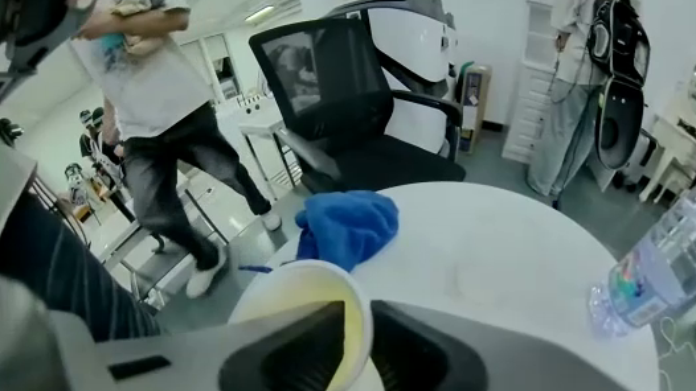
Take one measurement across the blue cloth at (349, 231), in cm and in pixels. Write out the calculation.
Physical size ≈ 11.2 cm
Opposite edges: (301, 233), (397, 230)
Apparent size = √((397 - 301)² + (233 - 230)²) = 96 px
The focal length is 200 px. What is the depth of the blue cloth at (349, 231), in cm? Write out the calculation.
Depth = focal length · physical size / apparent size = 200 · 11.2 / 96 = 23.3 cm
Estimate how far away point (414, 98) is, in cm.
72.0
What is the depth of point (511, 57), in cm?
122.5
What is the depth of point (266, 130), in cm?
116.5
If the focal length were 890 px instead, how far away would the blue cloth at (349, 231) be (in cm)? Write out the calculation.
Depth = focal length · physical size / apparent size = 890 · 11.2 / 96 = 103.8 cm
